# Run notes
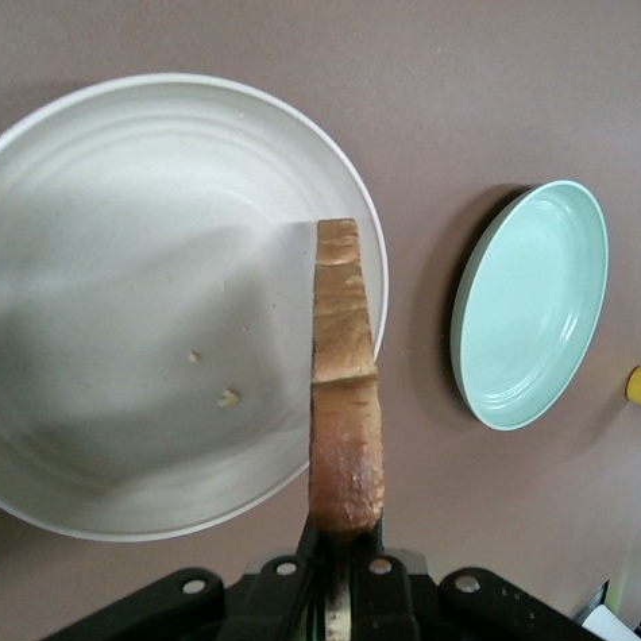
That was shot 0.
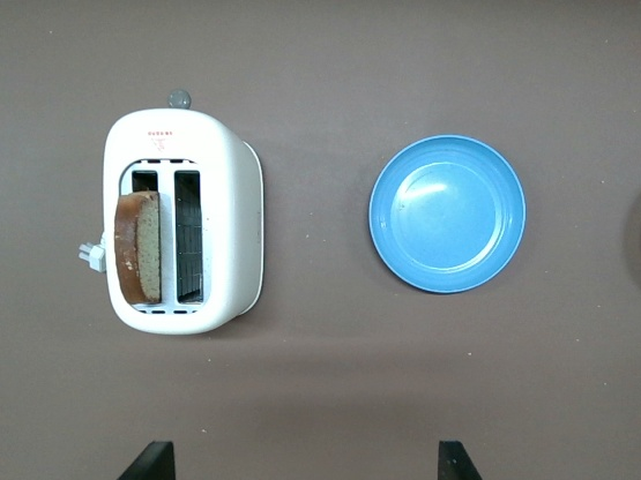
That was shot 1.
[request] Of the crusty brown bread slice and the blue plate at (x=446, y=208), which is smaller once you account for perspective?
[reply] crusty brown bread slice
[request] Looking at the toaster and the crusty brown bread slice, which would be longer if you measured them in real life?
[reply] toaster
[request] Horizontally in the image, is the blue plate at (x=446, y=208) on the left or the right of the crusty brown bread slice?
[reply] right
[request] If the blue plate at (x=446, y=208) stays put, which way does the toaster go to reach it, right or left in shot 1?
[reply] right
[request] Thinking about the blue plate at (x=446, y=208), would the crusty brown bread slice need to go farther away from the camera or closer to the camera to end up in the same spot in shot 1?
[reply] farther
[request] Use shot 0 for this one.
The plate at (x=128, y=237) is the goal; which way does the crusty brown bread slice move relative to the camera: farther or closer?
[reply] farther
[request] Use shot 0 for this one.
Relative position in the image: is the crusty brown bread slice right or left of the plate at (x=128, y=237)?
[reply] right
